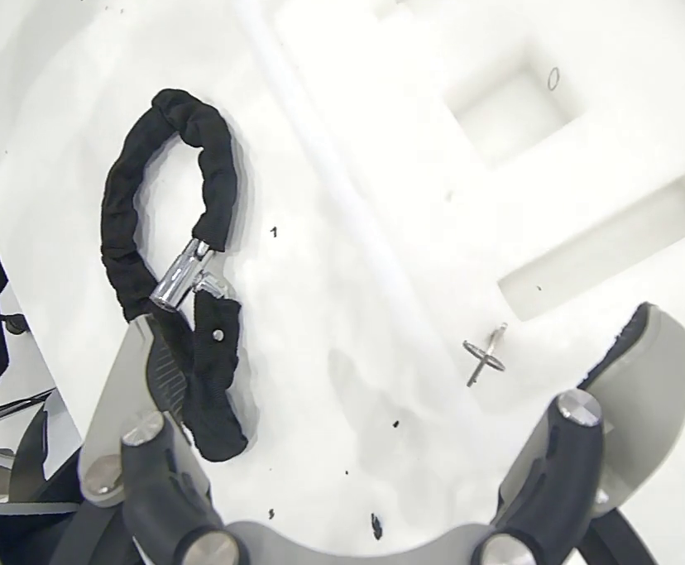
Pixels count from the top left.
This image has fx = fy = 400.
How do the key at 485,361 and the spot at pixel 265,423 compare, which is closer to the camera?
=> key at 485,361
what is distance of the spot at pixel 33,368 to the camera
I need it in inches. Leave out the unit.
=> 48.5
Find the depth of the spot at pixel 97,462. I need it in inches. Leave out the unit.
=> 3.3
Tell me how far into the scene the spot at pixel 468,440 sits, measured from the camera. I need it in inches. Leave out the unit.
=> 8.5
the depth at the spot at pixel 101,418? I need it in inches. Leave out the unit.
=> 3.6
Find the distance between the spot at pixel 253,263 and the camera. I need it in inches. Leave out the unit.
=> 11.0
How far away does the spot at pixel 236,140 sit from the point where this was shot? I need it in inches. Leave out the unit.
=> 11.6
